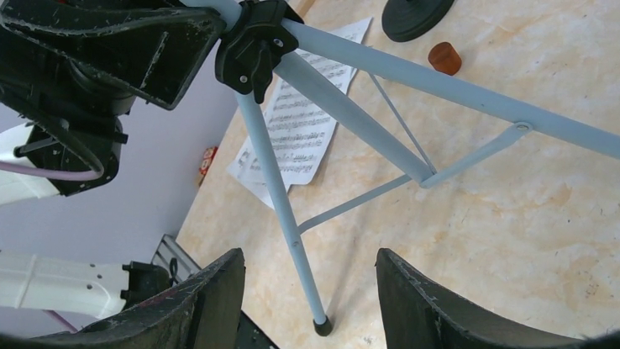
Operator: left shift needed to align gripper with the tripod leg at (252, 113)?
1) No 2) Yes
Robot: 2
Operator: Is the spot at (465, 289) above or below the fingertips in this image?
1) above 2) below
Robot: 2
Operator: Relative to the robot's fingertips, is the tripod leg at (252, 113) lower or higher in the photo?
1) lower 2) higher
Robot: 2
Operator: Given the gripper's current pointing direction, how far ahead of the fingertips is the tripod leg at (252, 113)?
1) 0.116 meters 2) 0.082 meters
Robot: 1
